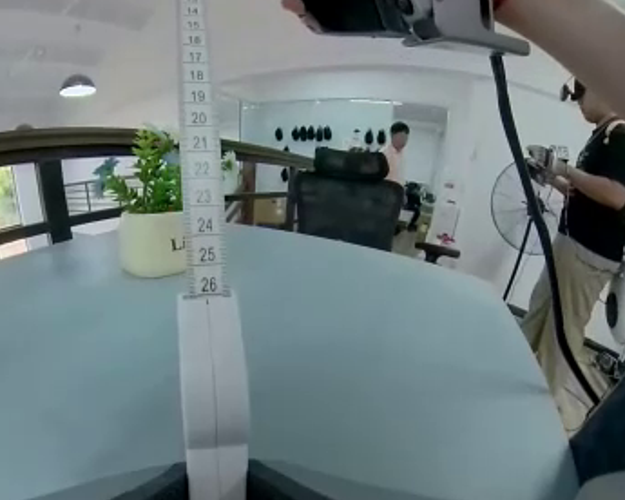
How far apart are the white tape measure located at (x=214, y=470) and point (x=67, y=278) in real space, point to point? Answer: That's roughly 34.9 cm.
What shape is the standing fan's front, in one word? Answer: Round
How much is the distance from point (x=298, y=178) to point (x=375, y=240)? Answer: Around 48.5 cm, point to point.
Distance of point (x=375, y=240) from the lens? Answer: 137.1 cm.
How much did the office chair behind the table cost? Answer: Can't tell from the photo.
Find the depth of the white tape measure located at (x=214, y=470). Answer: Approximately 6.4 cm.
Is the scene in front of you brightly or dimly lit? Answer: Brightly lit.
